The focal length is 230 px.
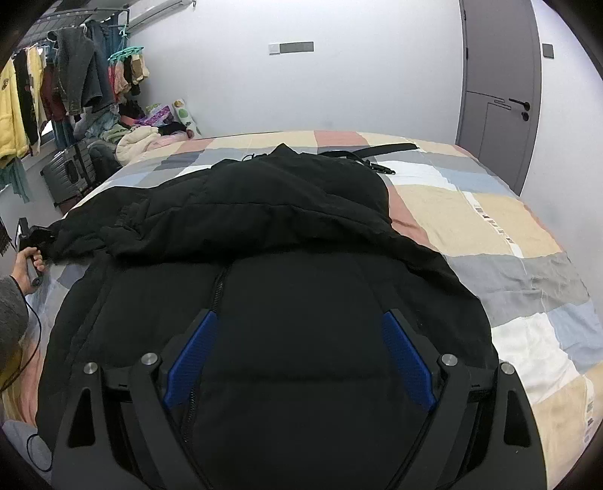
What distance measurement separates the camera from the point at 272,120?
170.4 cm

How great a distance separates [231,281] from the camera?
248mm

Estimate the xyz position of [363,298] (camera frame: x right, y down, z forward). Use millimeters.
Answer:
(68, 48, 228)

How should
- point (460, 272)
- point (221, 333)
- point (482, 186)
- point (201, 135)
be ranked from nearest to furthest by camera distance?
point (221, 333) → point (460, 272) → point (482, 186) → point (201, 135)

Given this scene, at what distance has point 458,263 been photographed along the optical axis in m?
0.289

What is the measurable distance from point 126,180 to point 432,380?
1055 millimetres

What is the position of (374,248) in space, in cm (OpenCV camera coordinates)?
(9.8, -0.4, 28.8)

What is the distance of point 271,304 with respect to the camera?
216 mm

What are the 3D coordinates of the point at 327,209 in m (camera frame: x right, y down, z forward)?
(0.036, -0.051, 0.280)

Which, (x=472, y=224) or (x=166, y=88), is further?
(x=166, y=88)

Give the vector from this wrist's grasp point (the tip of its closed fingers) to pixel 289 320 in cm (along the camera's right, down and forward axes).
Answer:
(-0.9, 2.4, 7.2)

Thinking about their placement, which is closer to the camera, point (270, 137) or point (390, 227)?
point (390, 227)

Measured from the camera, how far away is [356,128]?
165.4cm

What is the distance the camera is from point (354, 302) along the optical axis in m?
0.223

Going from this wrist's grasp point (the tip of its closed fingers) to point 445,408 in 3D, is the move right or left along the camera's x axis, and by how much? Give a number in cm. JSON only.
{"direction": "right", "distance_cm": 4.2}

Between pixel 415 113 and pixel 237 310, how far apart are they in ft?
6.505

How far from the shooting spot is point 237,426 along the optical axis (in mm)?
124

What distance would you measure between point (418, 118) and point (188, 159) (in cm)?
173.7

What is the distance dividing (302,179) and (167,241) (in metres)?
0.201

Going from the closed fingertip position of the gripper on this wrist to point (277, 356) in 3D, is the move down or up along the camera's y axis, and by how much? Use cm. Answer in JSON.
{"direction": "down", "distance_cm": 4.7}

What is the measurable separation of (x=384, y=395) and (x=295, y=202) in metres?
0.228

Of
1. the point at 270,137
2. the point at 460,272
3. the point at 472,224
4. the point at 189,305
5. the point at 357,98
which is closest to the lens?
the point at 189,305

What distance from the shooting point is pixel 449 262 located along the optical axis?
29.3 cm

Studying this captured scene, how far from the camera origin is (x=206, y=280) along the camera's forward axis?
253 mm

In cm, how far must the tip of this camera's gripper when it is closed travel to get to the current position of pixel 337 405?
7.9

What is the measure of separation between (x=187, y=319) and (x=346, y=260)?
19.0 centimetres

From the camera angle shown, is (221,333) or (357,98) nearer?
(221,333)
